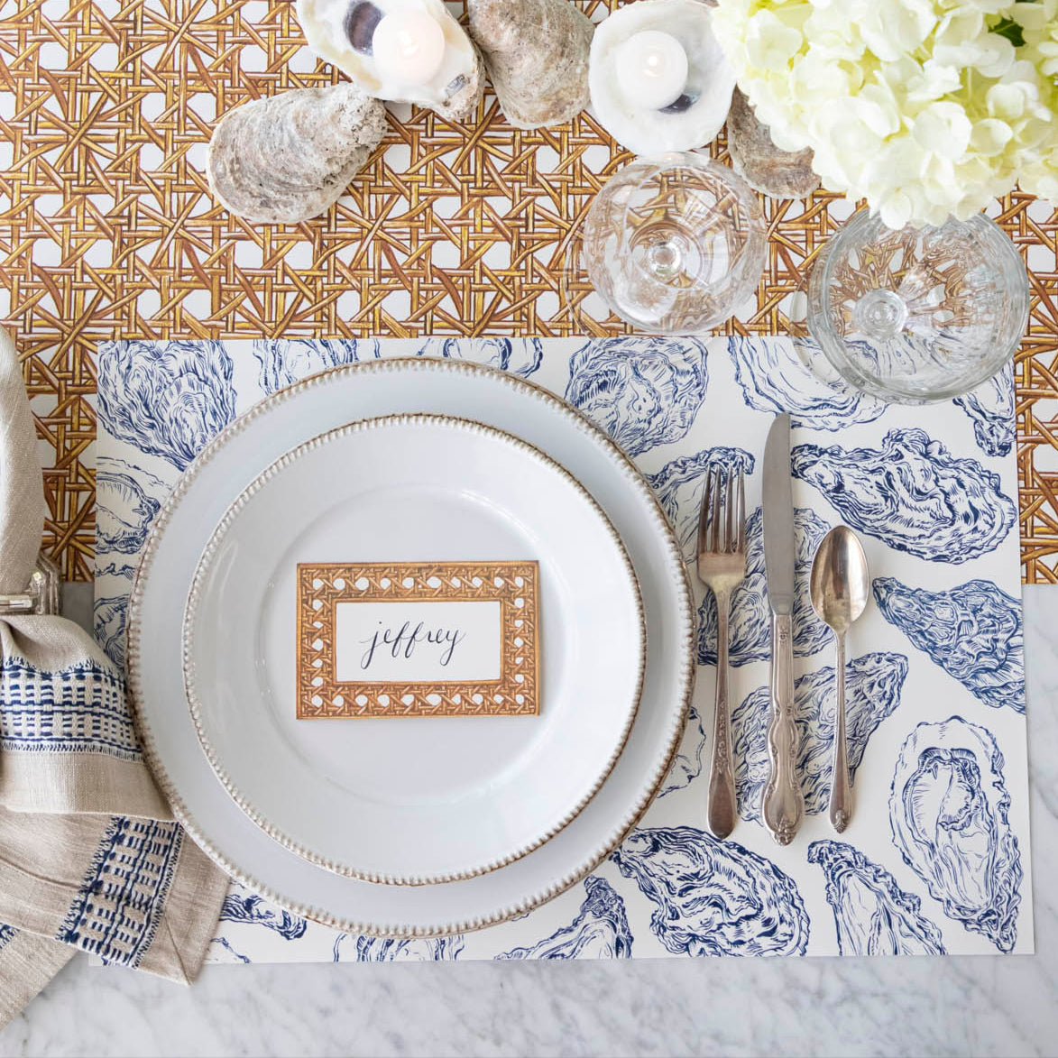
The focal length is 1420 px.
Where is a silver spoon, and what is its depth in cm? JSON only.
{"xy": [839, 615], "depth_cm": 70.1}
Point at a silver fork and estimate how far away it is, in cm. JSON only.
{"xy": [721, 584], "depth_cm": 69.7}
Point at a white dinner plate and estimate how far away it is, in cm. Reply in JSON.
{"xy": [179, 574], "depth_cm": 68.3}
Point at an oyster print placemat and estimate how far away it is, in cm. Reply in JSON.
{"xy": [895, 674], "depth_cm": 71.1}
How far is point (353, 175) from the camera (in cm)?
71.3
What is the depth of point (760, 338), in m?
0.715
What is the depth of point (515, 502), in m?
0.690
